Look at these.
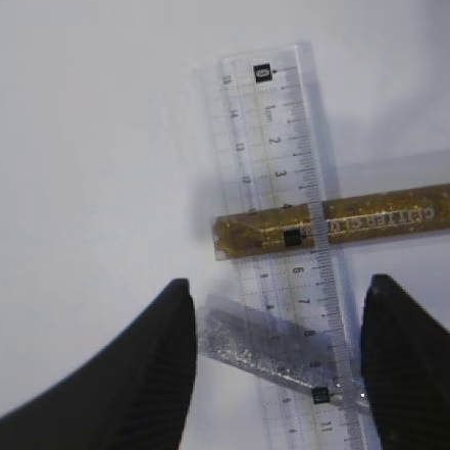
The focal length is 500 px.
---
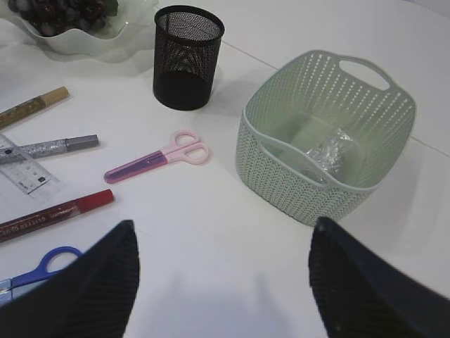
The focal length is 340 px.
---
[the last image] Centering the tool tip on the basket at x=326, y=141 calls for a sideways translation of 12.8 cm right.
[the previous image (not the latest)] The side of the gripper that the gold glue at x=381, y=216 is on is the right.
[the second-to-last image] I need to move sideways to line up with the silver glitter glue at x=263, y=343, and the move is 0.3 cm left.
